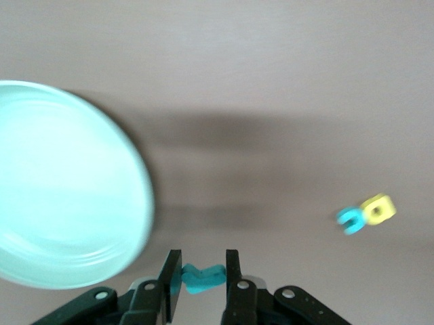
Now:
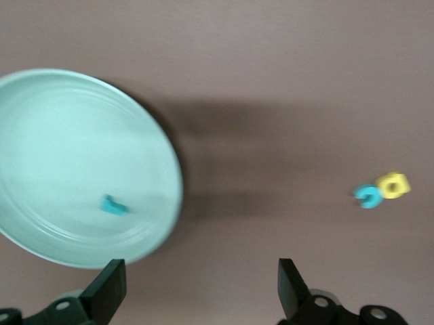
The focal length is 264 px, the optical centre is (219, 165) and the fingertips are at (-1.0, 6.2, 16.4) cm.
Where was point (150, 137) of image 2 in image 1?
[119, 148]
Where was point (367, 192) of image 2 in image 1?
[352, 216]
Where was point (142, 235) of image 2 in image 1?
[114, 250]
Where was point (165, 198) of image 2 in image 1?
[135, 211]
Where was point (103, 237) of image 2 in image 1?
[71, 254]
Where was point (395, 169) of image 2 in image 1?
[384, 191]
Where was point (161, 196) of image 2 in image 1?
[131, 210]
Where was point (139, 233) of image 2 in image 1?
[111, 248]
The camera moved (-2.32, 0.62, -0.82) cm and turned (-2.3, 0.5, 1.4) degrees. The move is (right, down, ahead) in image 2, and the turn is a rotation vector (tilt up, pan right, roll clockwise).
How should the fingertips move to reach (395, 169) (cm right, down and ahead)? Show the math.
In image 1: (384, 191)
Lens distortion: small, but the parallax is too slight for a reliable depth
Estimated depth: about 26.2 cm
Right of the camera: about 17.8 cm
Down from the camera: about 0.4 cm
From the fingertips = (right, down, depth) - fingertips = (17.8, 0.4, 26.2) - (-1.0, 6.2, 16.4) = (18.8, -5.8, 9.8) cm
Is that point where the fingertips would close? no
